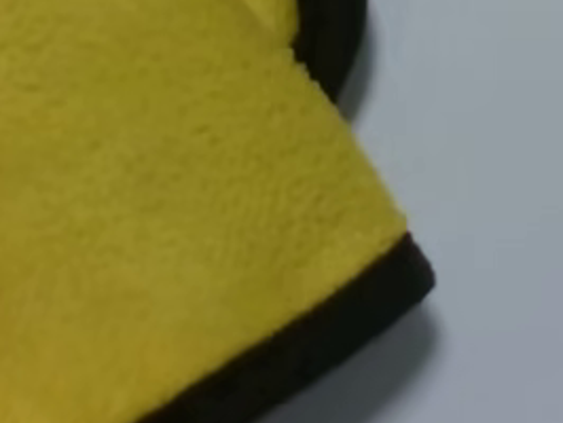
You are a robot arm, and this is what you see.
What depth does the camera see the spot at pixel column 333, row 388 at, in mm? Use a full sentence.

The spot at pixel column 333, row 388 has a depth from the camera of 198 mm.

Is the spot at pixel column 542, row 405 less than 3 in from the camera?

nope

